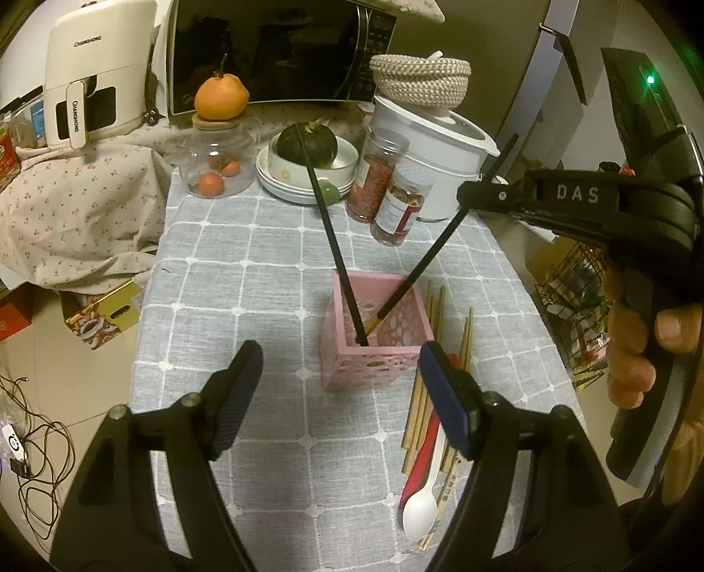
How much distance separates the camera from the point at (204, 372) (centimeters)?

23.0 centimeters

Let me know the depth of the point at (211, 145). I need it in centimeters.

33.9 centimeters

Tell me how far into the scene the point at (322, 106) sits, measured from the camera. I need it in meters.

0.527 meters

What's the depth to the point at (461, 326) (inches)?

13.4 inches

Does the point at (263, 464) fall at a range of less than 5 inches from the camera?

no

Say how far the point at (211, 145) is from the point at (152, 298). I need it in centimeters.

23.8 centimeters

